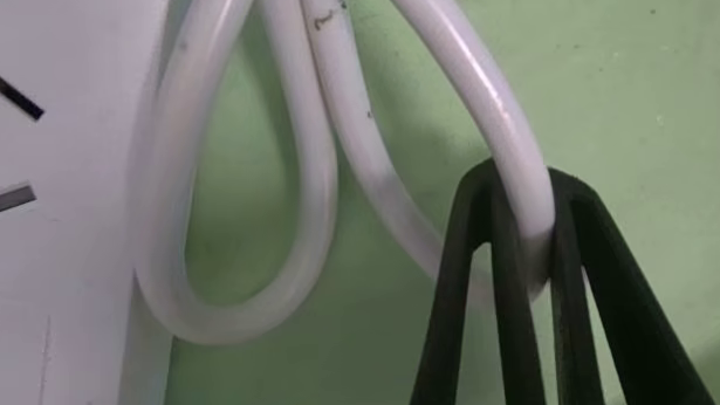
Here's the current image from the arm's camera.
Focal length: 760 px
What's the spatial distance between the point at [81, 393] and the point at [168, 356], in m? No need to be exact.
0.02 metres

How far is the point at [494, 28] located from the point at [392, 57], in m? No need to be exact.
0.02 metres

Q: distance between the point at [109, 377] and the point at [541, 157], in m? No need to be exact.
0.09 metres

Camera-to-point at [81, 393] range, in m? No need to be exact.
0.15 metres

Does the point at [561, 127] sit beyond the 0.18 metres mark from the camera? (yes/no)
no

